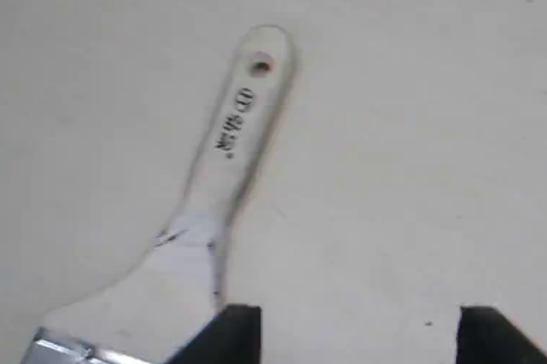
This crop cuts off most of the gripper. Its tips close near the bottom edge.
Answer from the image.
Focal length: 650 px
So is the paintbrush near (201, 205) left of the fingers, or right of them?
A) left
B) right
A)
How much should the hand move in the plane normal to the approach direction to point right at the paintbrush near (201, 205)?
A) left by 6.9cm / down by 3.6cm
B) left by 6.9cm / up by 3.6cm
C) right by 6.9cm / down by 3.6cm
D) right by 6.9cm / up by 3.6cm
A)
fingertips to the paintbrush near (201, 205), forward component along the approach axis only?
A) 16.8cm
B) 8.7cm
A)
